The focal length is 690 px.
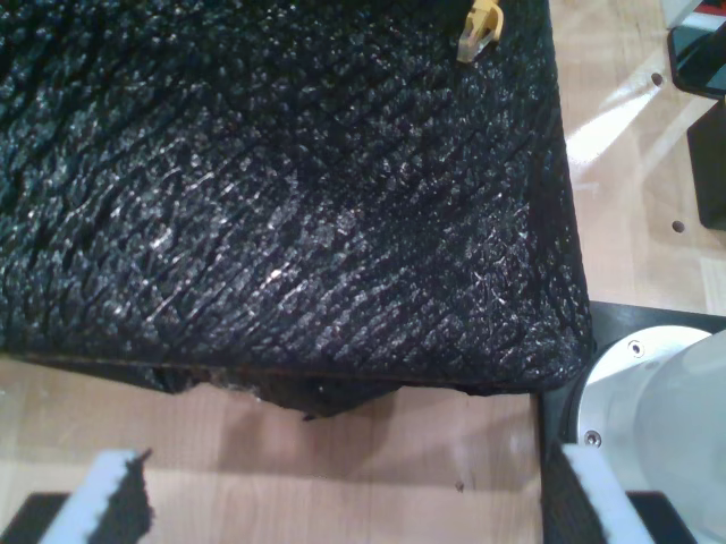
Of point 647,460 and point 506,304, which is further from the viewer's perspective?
point 647,460

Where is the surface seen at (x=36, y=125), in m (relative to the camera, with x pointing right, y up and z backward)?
(-0.112, 0.052, -0.239)

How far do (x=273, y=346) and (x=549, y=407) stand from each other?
0.167 meters

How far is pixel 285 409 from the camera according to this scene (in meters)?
0.321

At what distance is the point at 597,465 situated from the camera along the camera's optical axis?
0.378 feet

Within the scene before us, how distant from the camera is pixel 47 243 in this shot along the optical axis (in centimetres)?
22.7

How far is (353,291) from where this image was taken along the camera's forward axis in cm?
24.0

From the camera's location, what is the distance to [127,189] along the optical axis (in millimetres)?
237

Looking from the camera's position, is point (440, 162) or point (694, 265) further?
point (694, 265)

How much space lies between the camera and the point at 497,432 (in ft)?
1.099

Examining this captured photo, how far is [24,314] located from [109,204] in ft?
0.145

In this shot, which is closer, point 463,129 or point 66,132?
point 66,132

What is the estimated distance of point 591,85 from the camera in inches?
16.41

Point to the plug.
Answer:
(479,32)

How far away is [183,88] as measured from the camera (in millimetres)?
256

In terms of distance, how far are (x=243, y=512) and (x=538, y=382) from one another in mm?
143

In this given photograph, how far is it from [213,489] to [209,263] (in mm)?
121

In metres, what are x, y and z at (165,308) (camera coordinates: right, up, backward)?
(-0.065, -0.010, -0.228)
